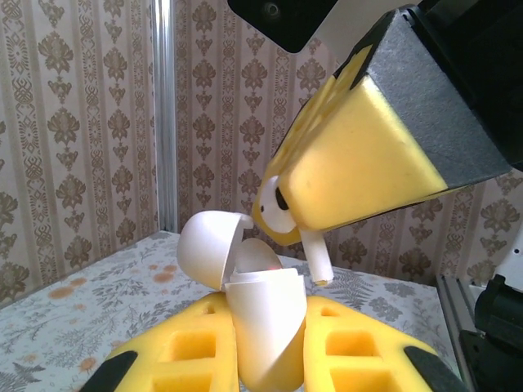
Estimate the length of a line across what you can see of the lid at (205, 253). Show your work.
Physical size: about 1.8 cm
Opposite edges: (194, 279), (224, 212)
Size in the image = sqrt((224 - 194)^2 + (279 - 212)^2) = 73 px
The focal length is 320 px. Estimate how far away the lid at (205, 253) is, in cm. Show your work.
Distance = focal length * physical size / size in the image = 320 * 1.8 / 73 = 7.9 cm
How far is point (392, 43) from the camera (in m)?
0.085
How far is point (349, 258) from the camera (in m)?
0.787
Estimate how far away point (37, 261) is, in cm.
61.5
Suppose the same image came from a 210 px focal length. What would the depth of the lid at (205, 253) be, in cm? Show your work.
Distance = focal length * physical size / size in the image = 210 * 1.8 / 73 = 5.2 cm
